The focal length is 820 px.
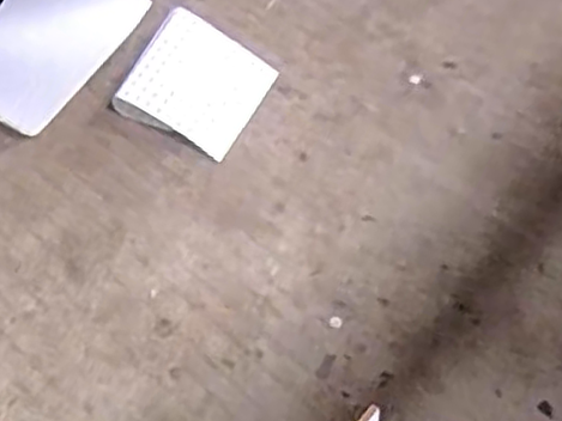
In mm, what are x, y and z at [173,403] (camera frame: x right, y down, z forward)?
(-88, 157, 660)

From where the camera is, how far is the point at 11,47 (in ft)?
3.026

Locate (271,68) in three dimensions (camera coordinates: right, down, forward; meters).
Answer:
(-0.011, -0.144, 0.847)

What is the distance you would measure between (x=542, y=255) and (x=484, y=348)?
4.48 inches

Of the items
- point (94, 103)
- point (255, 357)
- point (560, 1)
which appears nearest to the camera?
point (255, 357)

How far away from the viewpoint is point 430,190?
0.777m

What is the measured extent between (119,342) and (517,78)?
0.483 metres

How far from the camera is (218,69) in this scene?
82.9 centimetres

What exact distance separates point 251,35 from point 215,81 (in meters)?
0.098

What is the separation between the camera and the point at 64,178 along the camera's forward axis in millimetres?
778

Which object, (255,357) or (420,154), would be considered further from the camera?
(420,154)

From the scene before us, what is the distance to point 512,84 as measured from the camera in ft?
2.813

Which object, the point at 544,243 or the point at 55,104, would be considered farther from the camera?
the point at 55,104

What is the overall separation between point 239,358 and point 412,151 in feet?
0.890

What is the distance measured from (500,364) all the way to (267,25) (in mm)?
431

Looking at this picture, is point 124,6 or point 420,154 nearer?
point 420,154

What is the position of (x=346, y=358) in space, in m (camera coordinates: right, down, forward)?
(0.054, 0.123, 0.684)

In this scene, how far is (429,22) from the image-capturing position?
0.918m

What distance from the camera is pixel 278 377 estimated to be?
26.59 inches

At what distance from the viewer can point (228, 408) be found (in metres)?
0.659

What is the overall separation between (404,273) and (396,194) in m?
0.083

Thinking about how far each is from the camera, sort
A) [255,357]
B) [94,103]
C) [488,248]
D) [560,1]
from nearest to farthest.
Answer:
[255,357] < [488,248] < [94,103] < [560,1]

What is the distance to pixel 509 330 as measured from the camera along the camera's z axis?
71.1 cm
